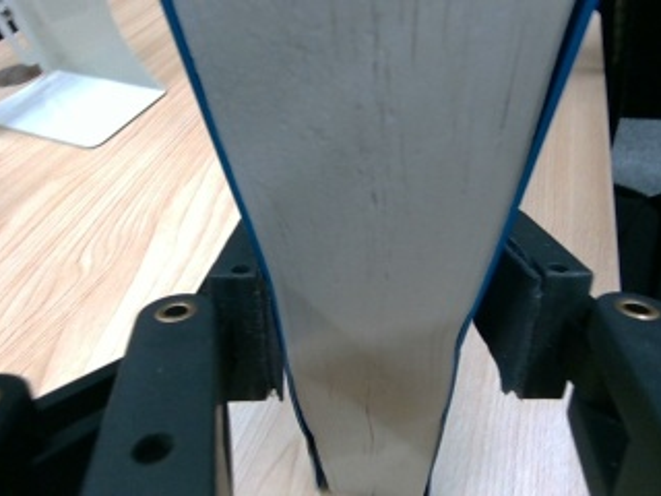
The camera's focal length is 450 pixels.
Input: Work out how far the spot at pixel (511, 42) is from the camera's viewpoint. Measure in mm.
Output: It's 54 millimetres away.
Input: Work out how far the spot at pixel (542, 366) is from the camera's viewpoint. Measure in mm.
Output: It's 84 millimetres away.
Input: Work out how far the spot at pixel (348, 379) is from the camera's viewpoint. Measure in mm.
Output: It's 91 millimetres away.
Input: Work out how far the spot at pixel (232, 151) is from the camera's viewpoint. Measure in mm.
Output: It's 64 millimetres away.
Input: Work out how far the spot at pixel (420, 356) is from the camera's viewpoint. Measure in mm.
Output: It's 86 millimetres away.
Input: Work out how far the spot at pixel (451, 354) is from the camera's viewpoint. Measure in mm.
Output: It's 86 millimetres away.
